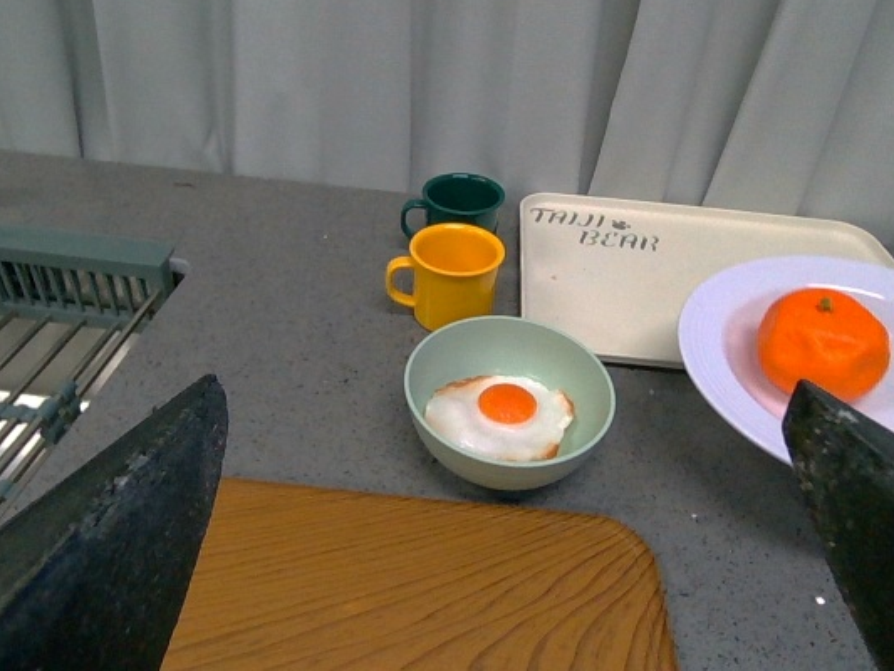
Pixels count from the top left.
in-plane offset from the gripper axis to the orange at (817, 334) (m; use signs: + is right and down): (0.241, 0.185)
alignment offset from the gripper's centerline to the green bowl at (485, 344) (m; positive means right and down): (0.024, 0.216)
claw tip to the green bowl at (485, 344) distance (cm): 38.3
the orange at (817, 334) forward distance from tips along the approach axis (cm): 28.3
